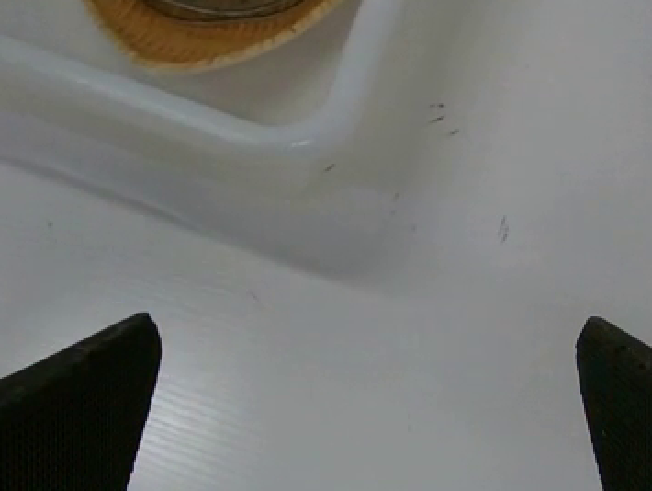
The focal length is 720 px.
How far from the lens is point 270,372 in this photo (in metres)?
0.414

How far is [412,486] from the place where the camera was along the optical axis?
391 mm

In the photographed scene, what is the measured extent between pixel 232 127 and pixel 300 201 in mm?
128

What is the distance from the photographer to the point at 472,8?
51.6 cm

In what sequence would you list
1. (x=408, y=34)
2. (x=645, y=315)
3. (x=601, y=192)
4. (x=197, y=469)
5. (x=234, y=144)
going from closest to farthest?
1. (x=234, y=144)
2. (x=197, y=469)
3. (x=645, y=315)
4. (x=601, y=192)
5. (x=408, y=34)

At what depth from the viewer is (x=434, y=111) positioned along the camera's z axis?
48.1 centimetres

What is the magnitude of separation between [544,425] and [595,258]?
11.2 cm

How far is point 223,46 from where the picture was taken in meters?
0.462

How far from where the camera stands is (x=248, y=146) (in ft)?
1.085

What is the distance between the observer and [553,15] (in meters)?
0.515

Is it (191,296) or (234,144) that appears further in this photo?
(191,296)

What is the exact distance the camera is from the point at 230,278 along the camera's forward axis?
43.4 cm

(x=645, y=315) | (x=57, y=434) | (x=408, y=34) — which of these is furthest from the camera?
(x=408, y=34)

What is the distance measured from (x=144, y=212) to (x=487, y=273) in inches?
8.36

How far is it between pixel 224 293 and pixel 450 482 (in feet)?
0.550

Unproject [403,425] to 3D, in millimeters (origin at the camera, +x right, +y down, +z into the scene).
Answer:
(44, 101, 403)

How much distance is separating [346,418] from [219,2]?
0.276m

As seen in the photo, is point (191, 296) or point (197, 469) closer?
point (197, 469)

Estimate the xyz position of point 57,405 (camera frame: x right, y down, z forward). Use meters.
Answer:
(-0.039, 0.023, 0.109)

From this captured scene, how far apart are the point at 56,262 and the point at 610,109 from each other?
0.373m

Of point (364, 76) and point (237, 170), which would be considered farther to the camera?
point (237, 170)

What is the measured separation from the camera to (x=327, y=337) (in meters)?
0.421

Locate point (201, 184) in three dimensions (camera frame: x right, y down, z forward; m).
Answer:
(-0.076, -0.038, 0.456)
